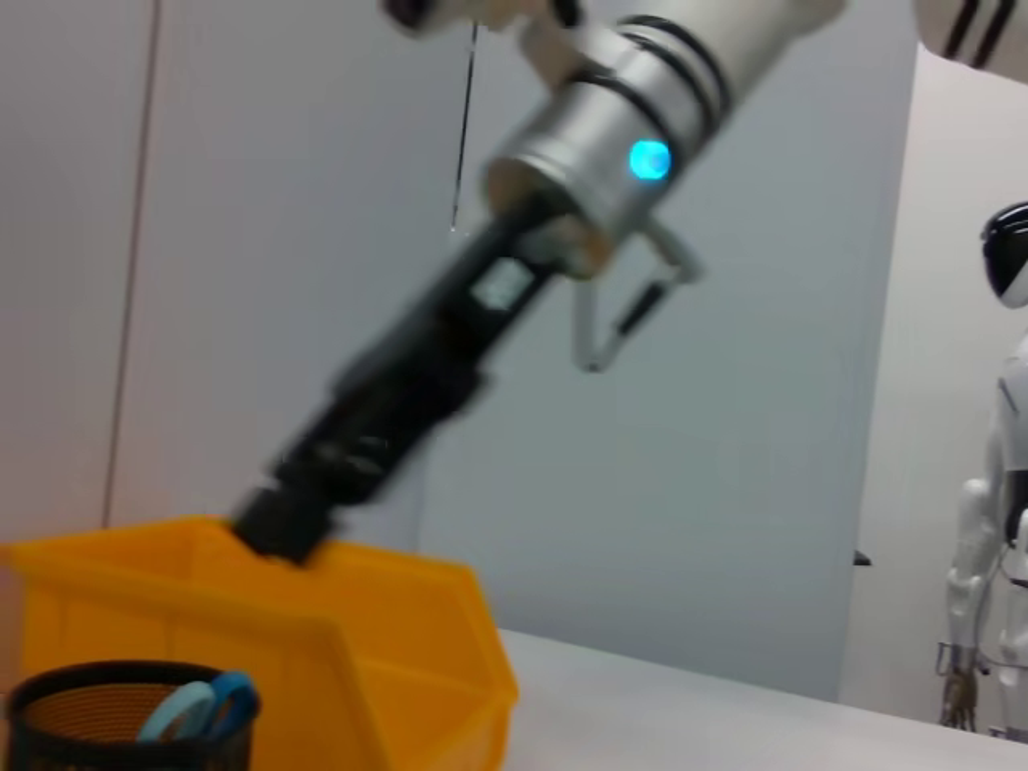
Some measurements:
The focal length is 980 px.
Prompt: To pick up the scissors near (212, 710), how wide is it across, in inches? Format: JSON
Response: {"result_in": 0.7}

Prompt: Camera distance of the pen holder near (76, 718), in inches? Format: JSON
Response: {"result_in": 14.2}

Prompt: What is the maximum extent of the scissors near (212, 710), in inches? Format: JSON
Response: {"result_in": 1.6}

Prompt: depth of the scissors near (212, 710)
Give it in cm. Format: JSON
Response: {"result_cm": 32.5}

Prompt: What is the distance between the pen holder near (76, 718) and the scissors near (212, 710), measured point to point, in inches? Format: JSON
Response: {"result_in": 2.8}

